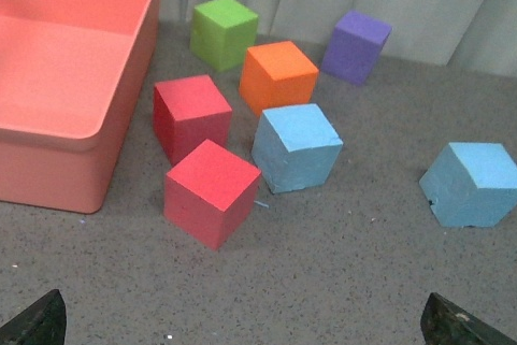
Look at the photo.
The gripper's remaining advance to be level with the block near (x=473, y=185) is 0.279 meters.
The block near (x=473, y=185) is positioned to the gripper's right.
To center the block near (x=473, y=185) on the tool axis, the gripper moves 0.240 meters to the right and 0.093 meters down.
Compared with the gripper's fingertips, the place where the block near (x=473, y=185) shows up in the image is higher.
